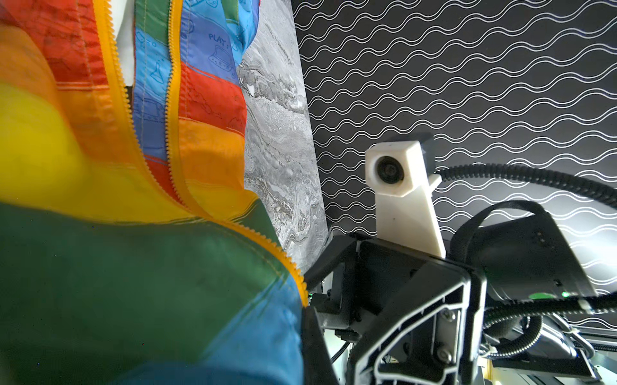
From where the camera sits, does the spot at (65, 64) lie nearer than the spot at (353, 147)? Yes
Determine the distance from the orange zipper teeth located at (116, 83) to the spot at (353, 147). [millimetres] 551 mm
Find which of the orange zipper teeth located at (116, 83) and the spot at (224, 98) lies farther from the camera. The spot at (224, 98)
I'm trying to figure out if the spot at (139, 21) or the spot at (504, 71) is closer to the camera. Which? The spot at (139, 21)
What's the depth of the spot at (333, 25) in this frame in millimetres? 546 mm
